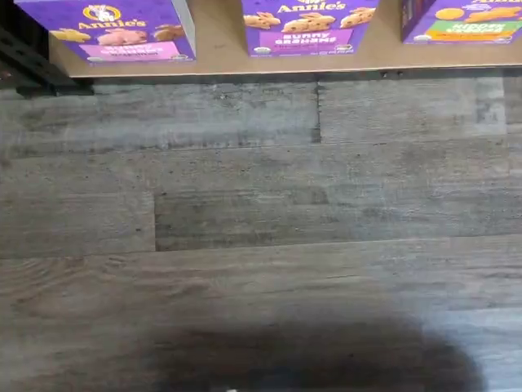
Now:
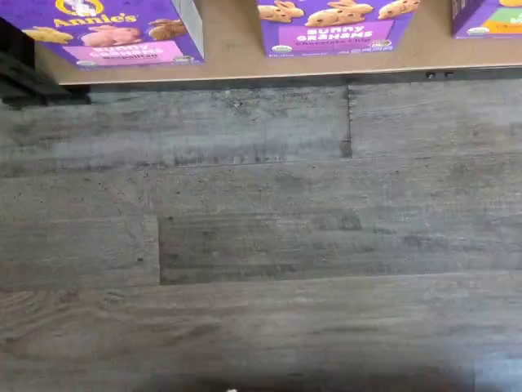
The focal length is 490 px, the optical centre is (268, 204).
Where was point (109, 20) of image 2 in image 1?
[124, 24]
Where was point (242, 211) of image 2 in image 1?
[227, 188]
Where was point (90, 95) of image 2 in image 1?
[94, 86]
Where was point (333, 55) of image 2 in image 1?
[304, 56]
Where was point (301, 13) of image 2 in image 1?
[278, 22]
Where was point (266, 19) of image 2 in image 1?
[250, 26]
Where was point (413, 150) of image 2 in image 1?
[372, 137]
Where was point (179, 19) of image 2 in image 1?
[180, 24]
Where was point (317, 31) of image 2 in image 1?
[291, 36]
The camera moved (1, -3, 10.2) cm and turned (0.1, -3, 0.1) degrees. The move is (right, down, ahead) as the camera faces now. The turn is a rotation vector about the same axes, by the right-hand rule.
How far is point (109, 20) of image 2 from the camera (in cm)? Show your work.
In image 1: (124, 24)
Lens distortion: small
Corrected for the turn = (124, 24) rotated by (-0.1, 3, -0.1) degrees = (151, 28)
Disparity in x = 151 - 109 = 42 px
Pixels from centre = 151 - 268 = -117 px
Depth = (focal length × move right - pixels from centre × move ahead) / disparity = (490 × 1 - (-117) × 10.2) / 42 = (490 - (-1193.4)) / 42 = 1683.4 / 42 = 40.1 cm
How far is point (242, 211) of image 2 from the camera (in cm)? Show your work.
In image 1: (227, 188)
Lens distortion: small
Corrected for the turn = (227, 188) rotated by (-0.1, 3, -0.1) degrees = (253, 189)
Disparity in y = 189 - 211 = -22 px
Pixels from centre = 189 - 204 = -15 px
Depth = (focal length × move down - pixels from centre × move ahead) / disparity = (490 × (-3) - (-15) × 10.2) / (-22) = (-1470 - (-153)) / (-22) = -1317 / (-22) = 59.9 cm
